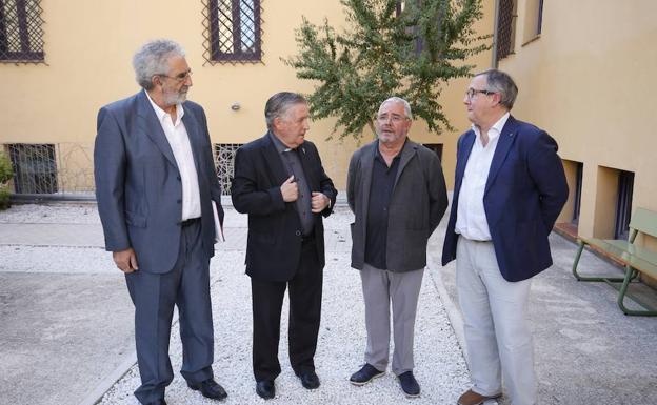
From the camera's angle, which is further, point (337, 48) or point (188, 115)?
point (337, 48)

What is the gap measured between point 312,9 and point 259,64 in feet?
4.83

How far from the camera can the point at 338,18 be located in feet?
31.5

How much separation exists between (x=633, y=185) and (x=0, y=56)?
11.4 metres

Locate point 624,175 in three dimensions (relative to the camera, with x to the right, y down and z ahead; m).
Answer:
(3.83, -0.35, 6.41)

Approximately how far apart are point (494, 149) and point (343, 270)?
3374mm

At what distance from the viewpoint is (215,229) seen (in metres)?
3.14

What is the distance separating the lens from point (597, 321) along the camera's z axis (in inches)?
172

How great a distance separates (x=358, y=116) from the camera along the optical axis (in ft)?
27.0

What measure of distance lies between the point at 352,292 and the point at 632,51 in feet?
13.4

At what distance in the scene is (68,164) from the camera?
33.4ft

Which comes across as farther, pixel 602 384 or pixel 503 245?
pixel 602 384

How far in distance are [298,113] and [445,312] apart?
8.39 feet

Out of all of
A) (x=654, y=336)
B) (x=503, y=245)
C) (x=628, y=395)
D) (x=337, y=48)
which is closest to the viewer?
(x=503, y=245)

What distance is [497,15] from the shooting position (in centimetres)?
983

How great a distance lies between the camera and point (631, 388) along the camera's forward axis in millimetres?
3291

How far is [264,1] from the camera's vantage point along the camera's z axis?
964cm

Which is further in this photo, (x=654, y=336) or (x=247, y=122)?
(x=247, y=122)

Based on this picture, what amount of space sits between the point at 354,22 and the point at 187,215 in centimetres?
734

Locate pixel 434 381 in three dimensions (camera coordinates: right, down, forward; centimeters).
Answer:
(71, 121, 335)

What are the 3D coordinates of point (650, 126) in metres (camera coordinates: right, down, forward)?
(3.30, -0.78, 5.10)

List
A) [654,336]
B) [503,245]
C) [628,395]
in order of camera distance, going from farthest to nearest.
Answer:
[654,336] → [628,395] → [503,245]

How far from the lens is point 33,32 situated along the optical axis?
9.93 m
